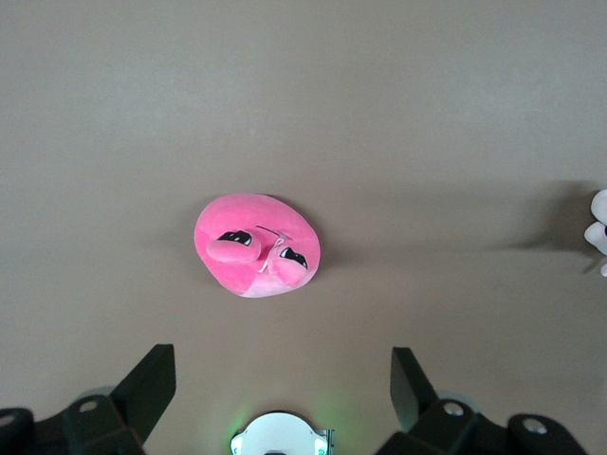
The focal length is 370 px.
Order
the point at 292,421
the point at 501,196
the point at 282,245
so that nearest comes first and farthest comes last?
1. the point at 282,245
2. the point at 501,196
3. the point at 292,421

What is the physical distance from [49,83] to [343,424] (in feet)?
2.47

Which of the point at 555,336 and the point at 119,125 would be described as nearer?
the point at 119,125

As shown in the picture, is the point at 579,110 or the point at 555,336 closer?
the point at 579,110

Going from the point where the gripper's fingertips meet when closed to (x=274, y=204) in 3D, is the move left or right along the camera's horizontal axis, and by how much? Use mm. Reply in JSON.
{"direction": "left", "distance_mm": 35}

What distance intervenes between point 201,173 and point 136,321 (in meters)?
0.29

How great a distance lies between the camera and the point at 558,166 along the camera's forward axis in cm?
56.6

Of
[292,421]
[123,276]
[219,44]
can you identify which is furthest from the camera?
[292,421]

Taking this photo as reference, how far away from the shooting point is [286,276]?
43.1 centimetres

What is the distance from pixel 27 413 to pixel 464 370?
685 mm

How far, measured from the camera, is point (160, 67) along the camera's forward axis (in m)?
0.54

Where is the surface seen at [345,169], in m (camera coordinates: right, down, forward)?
(0.061, -0.097, 0.573)

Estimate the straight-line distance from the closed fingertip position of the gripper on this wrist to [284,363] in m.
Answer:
0.52

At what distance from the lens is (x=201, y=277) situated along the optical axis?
0.62 metres

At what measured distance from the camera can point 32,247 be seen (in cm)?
60.8

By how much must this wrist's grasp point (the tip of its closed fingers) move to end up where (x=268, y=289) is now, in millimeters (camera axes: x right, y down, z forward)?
(-40, 16, 331)

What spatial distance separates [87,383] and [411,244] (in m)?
0.63

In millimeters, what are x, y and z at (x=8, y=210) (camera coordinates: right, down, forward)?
(-486, -34, 594)

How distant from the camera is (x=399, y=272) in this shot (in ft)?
2.01

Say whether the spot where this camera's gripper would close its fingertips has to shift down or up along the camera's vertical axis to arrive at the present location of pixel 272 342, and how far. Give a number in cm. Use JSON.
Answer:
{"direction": "down", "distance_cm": 13.3}

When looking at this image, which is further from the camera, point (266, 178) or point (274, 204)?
point (266, 178)

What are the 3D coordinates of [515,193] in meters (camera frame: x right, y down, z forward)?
(0.331, -0.060, 0.578)

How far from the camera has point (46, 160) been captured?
57.3cm

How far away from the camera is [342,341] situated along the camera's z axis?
0.65 m

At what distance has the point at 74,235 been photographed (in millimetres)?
602

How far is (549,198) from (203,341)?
0.62 meters

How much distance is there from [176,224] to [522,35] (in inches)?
23.22
